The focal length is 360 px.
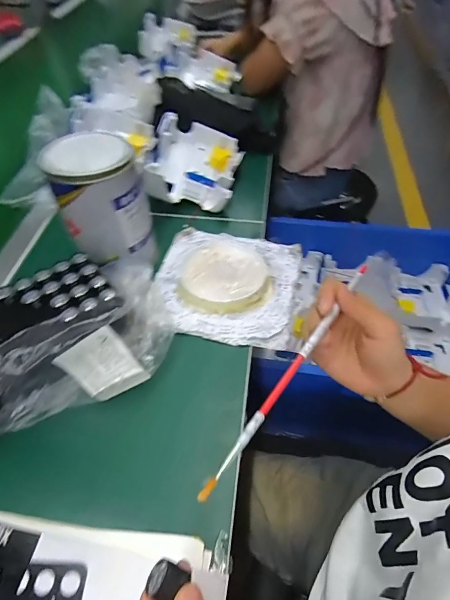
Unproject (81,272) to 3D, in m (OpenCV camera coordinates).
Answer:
(-0.157, -0.027, 0.407)

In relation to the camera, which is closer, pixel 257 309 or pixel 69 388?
pixel 69 388

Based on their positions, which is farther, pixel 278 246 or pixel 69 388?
pixel 278 246

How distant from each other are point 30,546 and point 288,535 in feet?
1.02

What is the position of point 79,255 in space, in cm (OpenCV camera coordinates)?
(-16.4, -4.6, 42.1)

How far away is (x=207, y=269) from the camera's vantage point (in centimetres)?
50.8

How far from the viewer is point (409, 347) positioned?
728mm

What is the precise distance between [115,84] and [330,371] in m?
0.82

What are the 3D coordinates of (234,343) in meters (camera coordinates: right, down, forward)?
(0.013, 0.055, 0.437)

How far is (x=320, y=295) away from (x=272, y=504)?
355 millimetres

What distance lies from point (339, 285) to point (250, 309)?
0.643 ft

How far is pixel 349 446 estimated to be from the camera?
2.487ft

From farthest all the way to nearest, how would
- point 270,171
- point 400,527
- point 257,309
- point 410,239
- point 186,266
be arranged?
point 410,239
point 270,171
point 186,266
point 257,309
point 400,527

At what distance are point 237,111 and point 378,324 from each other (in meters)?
0.62

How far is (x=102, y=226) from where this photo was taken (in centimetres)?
46.3

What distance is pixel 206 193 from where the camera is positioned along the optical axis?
626 millimetres

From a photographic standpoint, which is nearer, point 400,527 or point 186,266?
point 400,527

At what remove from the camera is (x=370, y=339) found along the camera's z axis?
301mm

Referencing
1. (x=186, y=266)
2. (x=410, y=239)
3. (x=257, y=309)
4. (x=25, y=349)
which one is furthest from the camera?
(x=410, y=239)

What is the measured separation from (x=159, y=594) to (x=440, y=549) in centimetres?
19.9

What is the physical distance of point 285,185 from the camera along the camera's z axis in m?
0.98

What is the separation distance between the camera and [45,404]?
366 mm

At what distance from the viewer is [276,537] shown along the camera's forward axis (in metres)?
0.46
